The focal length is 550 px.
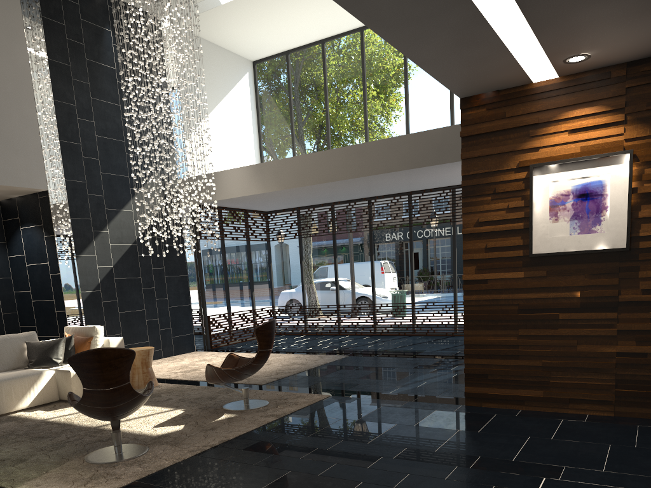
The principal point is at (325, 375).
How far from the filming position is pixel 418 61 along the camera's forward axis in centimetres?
392

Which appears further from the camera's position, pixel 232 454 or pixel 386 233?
pixel 386 233

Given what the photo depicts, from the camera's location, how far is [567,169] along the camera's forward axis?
4.50 metres

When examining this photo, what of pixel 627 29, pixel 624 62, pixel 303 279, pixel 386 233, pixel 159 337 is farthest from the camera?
pixel 303 279

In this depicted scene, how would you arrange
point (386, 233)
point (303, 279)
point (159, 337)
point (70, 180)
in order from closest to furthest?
point (70, 180)
point (159, 337)
point (386, 233)
point (303, 279)

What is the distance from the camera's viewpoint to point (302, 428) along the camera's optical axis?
16.1ft

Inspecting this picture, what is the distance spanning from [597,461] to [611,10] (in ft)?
9.20

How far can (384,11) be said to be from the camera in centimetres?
313

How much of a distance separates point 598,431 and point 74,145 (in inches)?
323

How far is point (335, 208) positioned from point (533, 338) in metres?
7.47

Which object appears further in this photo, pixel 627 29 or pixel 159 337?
pixel 159 337

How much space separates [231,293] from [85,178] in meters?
3.75

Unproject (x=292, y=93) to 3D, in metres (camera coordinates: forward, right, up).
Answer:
(11.51, -0.70, 5.94)

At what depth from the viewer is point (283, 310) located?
1262cm

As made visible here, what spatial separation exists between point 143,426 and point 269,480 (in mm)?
2120

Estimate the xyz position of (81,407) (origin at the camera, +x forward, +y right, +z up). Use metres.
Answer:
(4.20, -1.87, -0.24)

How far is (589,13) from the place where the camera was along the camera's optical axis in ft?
10.9

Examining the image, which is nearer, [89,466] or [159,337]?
[89,466]

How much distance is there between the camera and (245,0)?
9201 mm

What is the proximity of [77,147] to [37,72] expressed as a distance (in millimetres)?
1049

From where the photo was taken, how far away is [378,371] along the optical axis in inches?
294

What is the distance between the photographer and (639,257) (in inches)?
173

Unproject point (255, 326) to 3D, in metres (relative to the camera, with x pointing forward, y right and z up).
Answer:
(12.19, -1.55, 1.10)
